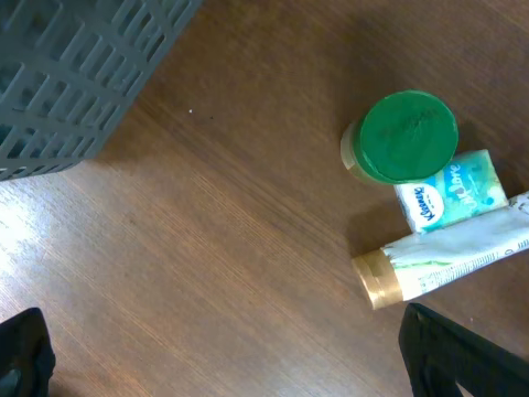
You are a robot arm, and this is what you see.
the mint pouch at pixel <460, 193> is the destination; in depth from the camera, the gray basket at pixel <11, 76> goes farther
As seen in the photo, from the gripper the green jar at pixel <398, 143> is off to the right.
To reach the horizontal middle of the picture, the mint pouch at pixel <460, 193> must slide left.
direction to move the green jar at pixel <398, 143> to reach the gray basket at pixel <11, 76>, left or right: left
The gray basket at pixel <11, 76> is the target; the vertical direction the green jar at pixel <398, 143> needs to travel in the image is up.
